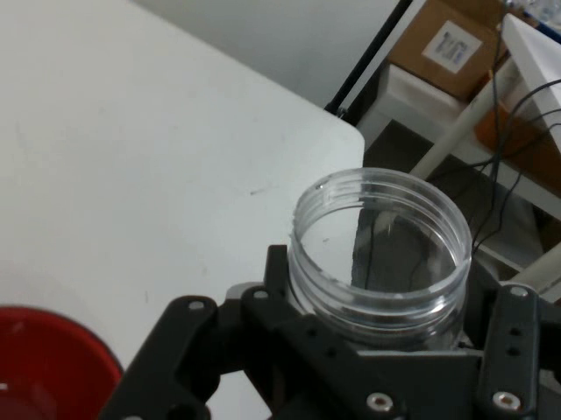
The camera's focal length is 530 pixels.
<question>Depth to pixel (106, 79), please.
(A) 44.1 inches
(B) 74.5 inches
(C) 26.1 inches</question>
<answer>(C)</answer>
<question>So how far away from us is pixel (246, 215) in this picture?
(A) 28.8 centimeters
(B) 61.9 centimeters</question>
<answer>(B)</answer>
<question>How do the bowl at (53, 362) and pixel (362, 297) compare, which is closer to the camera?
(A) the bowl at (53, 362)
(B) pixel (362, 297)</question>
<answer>(B)</answer>
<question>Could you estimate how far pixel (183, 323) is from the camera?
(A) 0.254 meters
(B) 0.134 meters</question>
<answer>(B)</answer>
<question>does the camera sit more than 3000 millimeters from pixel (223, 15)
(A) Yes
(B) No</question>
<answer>(B)</answer>
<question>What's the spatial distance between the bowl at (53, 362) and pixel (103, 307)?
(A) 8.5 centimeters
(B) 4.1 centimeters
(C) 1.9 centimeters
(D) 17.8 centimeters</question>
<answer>(A)</answer>
